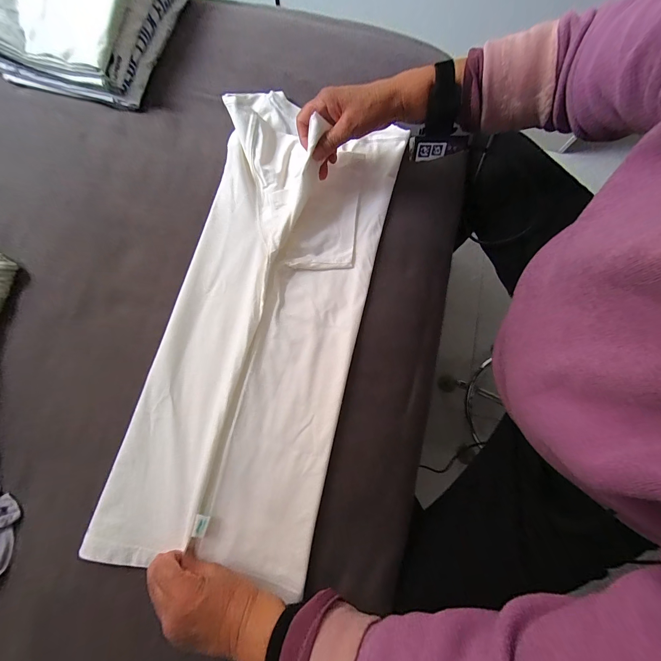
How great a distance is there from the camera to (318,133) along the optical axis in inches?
14.64

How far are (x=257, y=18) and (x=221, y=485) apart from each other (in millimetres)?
733

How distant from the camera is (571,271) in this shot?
0.230m

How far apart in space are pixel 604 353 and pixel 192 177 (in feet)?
1.788

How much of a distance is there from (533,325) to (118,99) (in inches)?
25.86

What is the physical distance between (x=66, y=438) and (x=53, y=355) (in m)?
0.111

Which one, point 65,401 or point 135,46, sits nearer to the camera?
point 65,401

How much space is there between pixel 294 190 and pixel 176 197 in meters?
0.192

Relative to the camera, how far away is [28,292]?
0.408 metres

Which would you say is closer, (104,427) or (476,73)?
(476,73)

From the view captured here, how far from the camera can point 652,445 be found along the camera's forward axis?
0.167 meters

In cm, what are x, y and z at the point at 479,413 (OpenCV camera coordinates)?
(44.5, 24.9, 88.3)

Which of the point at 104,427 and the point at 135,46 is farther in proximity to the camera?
the point at 135,46

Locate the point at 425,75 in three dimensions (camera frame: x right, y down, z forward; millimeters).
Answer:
(110, -293, 340)

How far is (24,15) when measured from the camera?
0.434 meters

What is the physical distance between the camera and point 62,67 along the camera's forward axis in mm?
434

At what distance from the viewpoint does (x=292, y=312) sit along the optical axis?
0.416m

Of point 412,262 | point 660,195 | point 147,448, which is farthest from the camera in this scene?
point 412,262

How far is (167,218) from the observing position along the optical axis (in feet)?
1.491

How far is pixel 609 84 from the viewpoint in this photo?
259 mm

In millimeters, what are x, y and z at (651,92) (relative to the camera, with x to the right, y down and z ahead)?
(245, -182, 226)

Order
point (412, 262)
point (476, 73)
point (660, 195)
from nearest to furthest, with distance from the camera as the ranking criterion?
point (660, 195) → point (476, 73) → point (412, 262)

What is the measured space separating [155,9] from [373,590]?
0.898 metres
